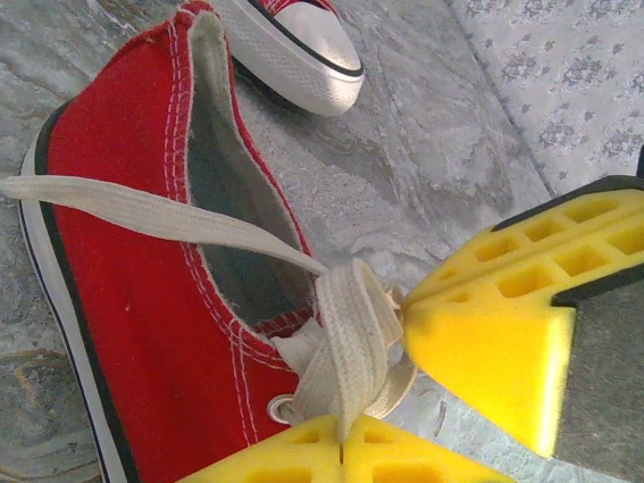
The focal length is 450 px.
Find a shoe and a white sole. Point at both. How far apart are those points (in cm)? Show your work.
Shoe: pixel (293, 42), depth ≈ 21.8 cm
White sole: pixel (320, 90), depth ≈ 23.0 cm
Difference across the image ≈ 2.3 cm
Depth difference = 23.0 − 21.8 = 1.2 cm
Total distance = √(difference across the image² + depth difference²) = √(2.3² + 1.2²) = 2.6 cm
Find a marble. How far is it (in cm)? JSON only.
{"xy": [391, 182], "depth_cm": 30.9}
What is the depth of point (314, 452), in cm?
7.4
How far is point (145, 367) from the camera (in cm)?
10.6
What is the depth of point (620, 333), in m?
0.080
